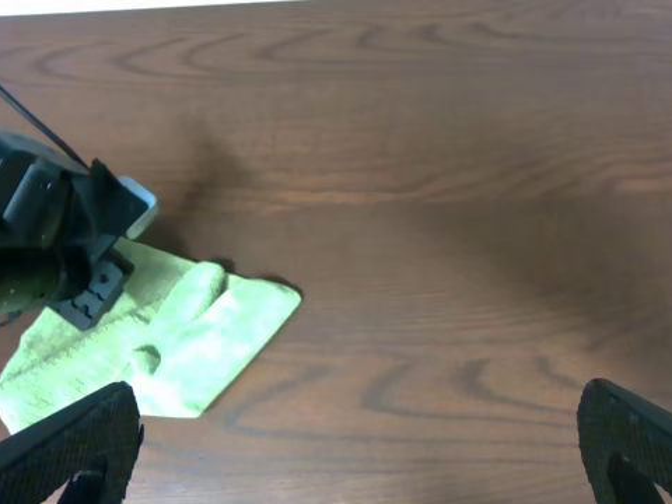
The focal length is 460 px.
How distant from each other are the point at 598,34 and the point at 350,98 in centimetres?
35.9

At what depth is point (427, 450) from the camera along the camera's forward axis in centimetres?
41.3

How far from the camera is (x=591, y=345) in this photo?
0.44 m

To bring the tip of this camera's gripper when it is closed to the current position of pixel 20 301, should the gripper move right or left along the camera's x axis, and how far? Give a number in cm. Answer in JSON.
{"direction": "left", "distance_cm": 22.5}

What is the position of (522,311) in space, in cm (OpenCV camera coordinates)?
(19.2, 6.1, 46.0)

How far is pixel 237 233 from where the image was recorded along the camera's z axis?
0.51 meters

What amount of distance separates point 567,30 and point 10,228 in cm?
68.4

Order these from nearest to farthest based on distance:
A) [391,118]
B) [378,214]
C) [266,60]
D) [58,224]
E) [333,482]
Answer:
[58,224] < [333,482] < [378,214] < [391,118] < [266,60]

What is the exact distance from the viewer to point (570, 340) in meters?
0.45

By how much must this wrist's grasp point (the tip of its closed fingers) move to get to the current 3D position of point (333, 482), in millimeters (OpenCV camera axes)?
(-5, 172, 312)

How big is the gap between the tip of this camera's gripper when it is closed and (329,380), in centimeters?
35.9

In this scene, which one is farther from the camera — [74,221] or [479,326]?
[479,326]

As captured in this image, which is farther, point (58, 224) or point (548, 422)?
point (548, 422)

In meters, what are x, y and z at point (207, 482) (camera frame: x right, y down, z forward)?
(-0.115, 0.208, 0.413)

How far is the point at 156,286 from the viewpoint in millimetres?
470

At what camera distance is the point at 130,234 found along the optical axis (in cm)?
40.4

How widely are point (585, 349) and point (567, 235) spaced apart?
0.410ft

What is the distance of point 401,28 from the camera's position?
2.059 feet

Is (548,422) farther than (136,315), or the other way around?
(136,315)

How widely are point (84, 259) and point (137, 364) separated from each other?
106mm

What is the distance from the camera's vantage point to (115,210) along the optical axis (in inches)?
15.50

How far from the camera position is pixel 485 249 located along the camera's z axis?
1.604ft

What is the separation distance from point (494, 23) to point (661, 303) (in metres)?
0.43

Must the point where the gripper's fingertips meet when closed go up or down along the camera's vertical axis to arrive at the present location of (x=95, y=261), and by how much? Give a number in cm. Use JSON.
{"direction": "up", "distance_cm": 2.7}

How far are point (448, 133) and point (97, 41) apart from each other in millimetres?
507

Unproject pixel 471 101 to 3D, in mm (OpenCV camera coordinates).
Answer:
(173, -192, 571)

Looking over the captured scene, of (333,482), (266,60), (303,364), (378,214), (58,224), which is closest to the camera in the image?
(58,224)
